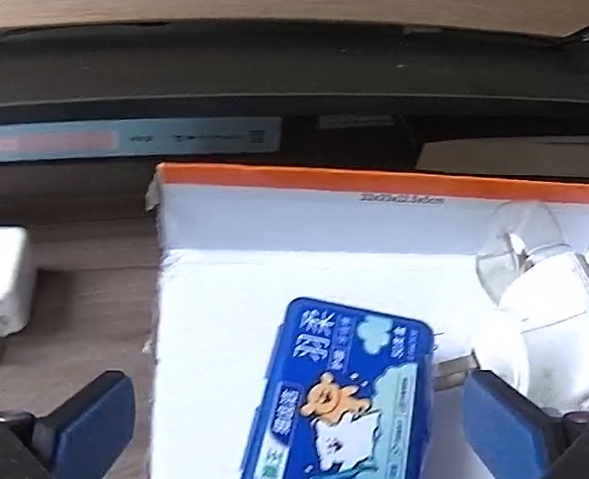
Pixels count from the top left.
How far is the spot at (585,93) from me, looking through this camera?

about 12.8 in

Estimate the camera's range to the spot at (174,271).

about 11.8 in

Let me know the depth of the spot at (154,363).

about 10.4 in

